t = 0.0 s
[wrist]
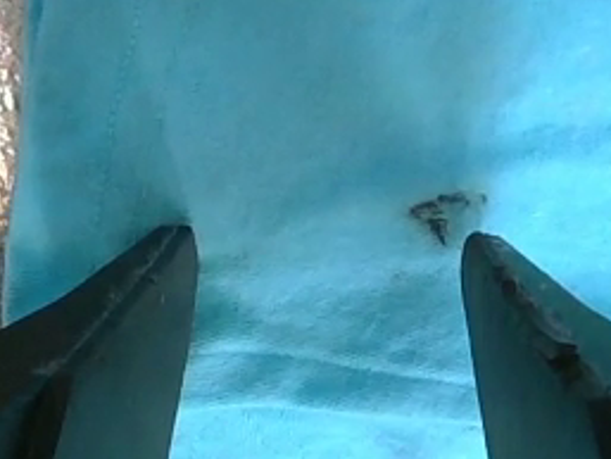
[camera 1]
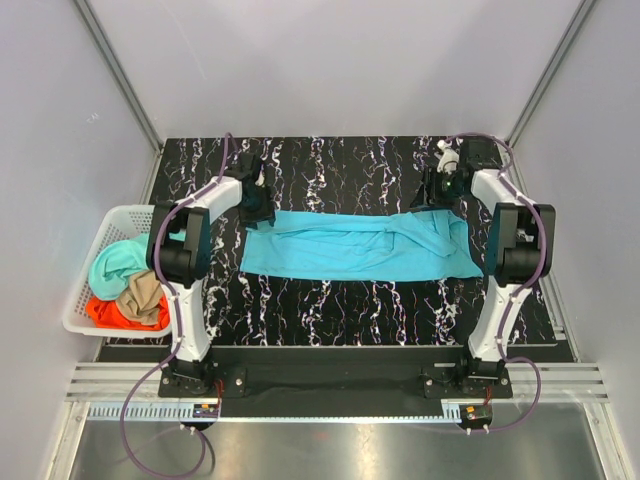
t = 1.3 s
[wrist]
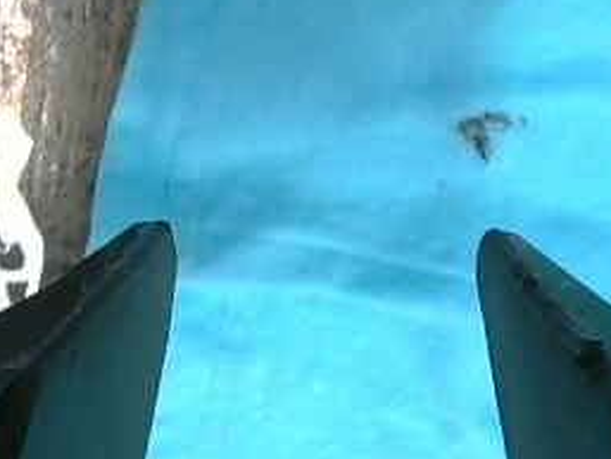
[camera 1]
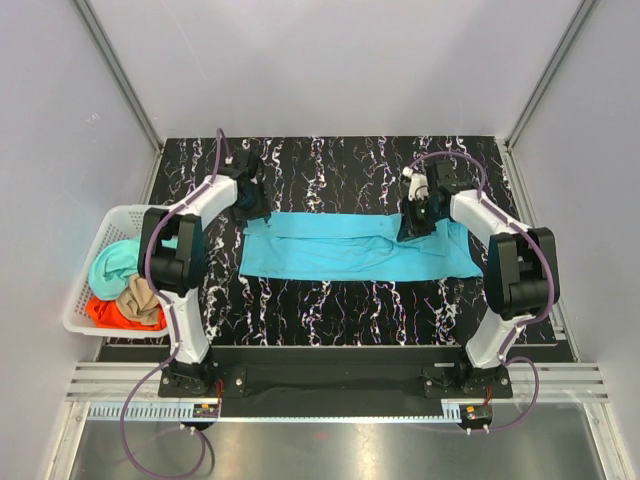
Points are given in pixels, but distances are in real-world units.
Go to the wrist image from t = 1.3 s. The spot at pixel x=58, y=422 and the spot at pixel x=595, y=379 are 52mm apart.
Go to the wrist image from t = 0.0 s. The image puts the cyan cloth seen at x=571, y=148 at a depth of 150mm.
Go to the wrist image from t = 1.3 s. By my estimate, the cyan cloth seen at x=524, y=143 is 178mm from the camera.
